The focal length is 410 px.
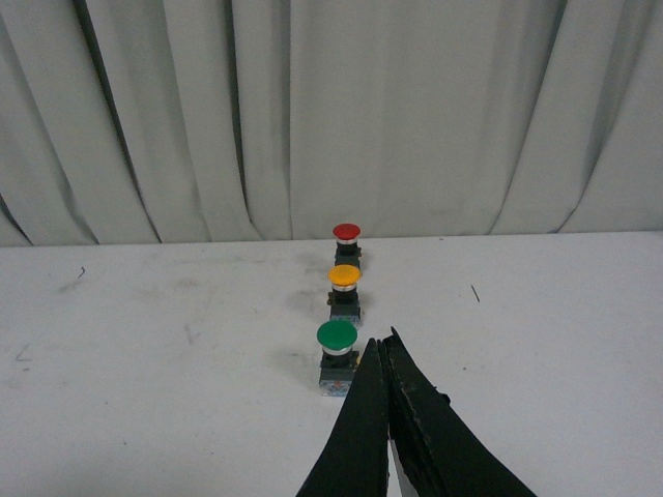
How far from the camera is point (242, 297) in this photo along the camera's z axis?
56.6cm

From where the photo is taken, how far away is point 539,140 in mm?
584

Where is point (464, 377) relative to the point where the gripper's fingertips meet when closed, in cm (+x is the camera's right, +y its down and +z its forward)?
(13.1, 10.8, 33.2)

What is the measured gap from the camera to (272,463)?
35.7cm

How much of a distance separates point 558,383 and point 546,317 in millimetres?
110

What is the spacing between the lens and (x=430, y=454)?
6.4 centimetres

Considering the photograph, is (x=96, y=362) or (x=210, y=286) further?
(x=210, y=286)

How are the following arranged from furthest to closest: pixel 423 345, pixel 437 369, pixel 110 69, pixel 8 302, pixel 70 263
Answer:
pixel 70 263 > pixel 8 302 > pixel 110 69 > pixel 423 345 > pixel 437 369

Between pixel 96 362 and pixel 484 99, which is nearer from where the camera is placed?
pixel 96 362

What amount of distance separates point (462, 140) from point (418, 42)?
148 mm

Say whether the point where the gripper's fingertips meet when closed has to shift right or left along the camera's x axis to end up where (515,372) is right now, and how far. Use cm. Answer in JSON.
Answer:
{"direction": "right", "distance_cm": 18.7}

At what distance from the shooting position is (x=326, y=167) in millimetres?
602

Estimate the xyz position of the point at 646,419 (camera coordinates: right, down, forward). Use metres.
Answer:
(0.295, 0.156, 0.383)

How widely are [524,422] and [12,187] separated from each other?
2.533 feet

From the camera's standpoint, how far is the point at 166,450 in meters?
0.37

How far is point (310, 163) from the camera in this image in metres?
0.60

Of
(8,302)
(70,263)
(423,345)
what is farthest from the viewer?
(70,263)

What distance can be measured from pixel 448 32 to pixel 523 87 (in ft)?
0.45

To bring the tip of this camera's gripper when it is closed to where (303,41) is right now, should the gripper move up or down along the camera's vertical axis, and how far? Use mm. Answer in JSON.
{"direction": "up", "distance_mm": 279}

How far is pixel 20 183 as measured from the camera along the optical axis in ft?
2.08

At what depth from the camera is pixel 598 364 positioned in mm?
442

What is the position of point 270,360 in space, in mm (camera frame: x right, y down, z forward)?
(-69, 120, 463)

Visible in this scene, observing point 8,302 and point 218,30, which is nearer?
point 218,30

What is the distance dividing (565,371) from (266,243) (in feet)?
1.52

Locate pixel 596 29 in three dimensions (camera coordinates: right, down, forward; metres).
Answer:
(0.325, -0.276, 0.504)

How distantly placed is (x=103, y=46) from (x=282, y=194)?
0.968 ft

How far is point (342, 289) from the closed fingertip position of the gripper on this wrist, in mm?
370
